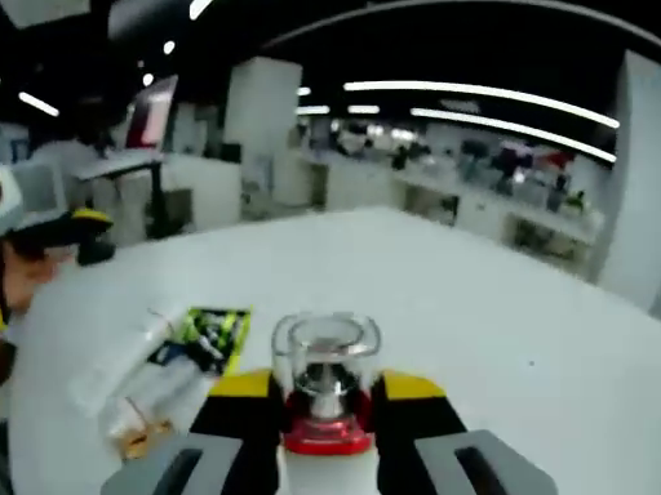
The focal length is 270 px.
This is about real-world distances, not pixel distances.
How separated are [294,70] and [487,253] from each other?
4776mm

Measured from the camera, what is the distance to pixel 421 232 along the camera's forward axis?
83.6 centimetres

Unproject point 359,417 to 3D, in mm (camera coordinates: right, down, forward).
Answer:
(12, 68, 94)

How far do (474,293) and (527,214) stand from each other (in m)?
1.867

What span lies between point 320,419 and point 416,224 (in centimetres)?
88.8

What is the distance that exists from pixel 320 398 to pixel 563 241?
441.5cm

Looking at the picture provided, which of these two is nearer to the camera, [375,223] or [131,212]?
[375,223]

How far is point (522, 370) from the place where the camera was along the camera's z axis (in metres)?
0.288

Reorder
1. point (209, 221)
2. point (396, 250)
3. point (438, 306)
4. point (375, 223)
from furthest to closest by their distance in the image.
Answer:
point (209, 221)
point (375, 223)
point (396, 250)
point (438, 306)

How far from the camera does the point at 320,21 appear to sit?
2668mm

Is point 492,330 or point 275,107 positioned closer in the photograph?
point 492,330

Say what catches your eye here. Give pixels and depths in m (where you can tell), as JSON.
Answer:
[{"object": "round white table", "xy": [540, 330], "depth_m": 0.373}, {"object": "gold foil packet", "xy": [147, 433]}]

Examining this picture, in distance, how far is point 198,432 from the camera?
6.0 cm

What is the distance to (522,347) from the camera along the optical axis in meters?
0.334

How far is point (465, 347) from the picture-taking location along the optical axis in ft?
1.118

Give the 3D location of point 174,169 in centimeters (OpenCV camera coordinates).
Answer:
(-116.8, -59.2, 177.3)

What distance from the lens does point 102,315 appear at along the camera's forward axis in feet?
0.981

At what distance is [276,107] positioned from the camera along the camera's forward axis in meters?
4.184
